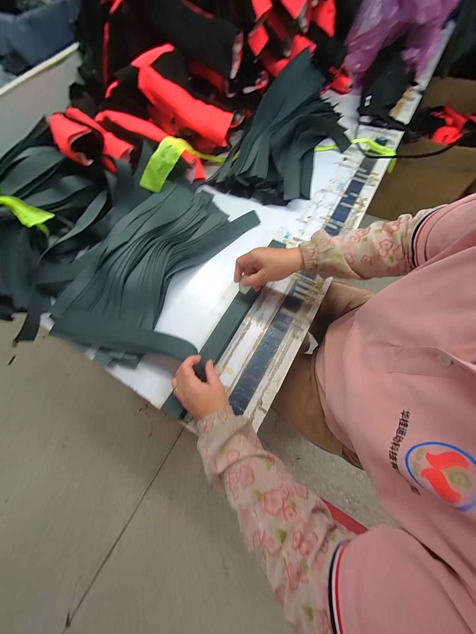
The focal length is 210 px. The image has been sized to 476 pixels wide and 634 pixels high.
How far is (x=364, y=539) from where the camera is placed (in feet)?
0.648

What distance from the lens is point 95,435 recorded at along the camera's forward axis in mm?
1008

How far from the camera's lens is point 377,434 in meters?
0.217

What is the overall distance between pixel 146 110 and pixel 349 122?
0.626 m

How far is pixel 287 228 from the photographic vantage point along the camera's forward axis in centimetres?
54.6

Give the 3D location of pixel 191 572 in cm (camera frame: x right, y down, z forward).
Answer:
(-19.1, 106.5, 85.4)

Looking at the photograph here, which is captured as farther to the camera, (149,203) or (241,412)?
(149,203)

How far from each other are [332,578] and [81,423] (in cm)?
123.9

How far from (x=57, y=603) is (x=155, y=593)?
405 millimetres

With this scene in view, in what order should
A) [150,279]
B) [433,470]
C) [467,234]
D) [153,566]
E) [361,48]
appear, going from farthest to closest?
[153,566], [361,48], [150,279], [467,234], [433,470]

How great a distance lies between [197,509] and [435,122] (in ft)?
7.708

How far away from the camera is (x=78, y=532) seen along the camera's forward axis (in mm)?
889

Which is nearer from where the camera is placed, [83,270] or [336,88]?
[83,270]

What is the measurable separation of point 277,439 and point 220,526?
0.436 m

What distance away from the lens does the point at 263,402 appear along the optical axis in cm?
39.9

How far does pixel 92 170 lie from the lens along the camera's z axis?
1.713 ft

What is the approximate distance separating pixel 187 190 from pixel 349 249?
0.458m

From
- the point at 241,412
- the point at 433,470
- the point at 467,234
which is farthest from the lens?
the point at 241,412

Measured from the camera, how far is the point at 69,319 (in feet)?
1.480

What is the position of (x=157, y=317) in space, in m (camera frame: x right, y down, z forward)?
(-0.178, 0.001, 0.451)

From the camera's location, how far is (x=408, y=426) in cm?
19.5

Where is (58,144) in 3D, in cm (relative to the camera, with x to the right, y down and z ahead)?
(-42.9, -41.2, 49.1)

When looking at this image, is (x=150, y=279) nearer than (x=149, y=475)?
Yes
